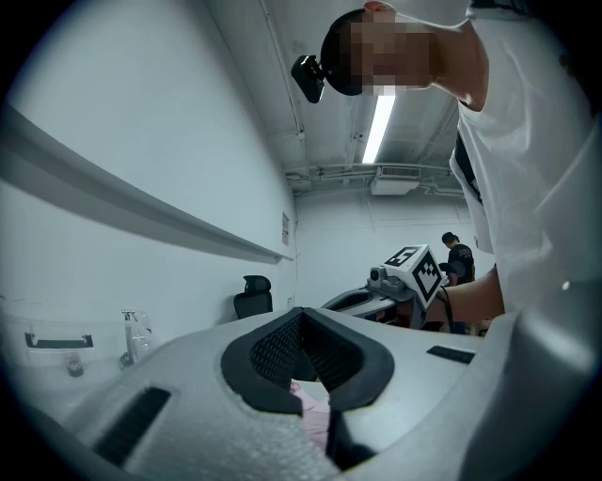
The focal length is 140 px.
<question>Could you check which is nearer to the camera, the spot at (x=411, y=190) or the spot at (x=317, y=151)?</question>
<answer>spot at (x=317, y=151)</answer>
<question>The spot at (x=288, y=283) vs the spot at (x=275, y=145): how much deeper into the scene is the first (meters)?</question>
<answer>0.59</answer>
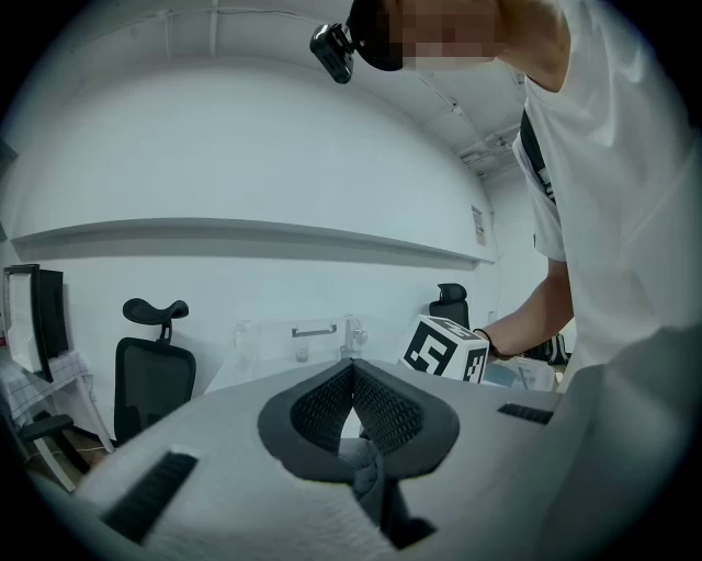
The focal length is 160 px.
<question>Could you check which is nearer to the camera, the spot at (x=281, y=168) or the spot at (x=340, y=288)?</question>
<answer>spot at (x=281, y=168)</answer>
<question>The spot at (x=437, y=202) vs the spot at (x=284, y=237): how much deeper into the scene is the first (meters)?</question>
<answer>0.42</answer>
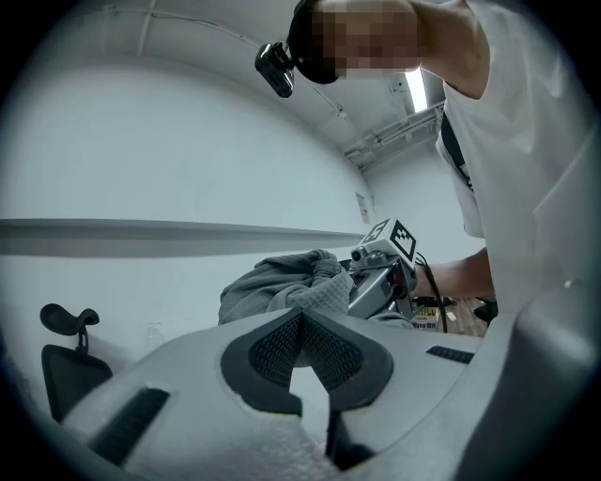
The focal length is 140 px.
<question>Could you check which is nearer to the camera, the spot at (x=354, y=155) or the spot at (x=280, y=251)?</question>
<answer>spot at (x=280, y=251)</answer>
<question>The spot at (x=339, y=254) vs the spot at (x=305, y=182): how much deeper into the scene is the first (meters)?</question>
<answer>0.37</answer>
